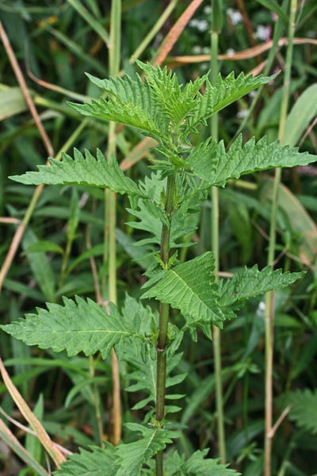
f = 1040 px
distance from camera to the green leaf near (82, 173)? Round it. 21in.
